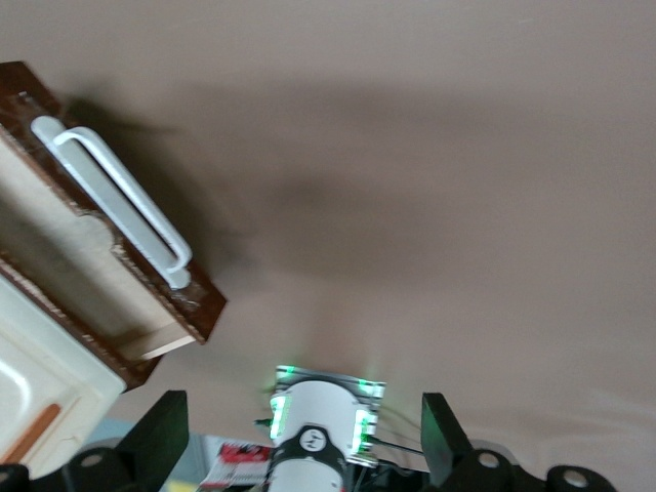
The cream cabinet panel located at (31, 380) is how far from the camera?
I'd say 14.9 inches.
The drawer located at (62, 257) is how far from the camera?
I'd say 17.2 inches.
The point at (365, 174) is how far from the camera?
I'd say 20.3 inches.
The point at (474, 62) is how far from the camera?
I'd say 16.8 inches.
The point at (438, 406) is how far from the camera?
I'd say 5.3 inches.
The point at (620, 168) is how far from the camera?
I'd say 18.5 inches.
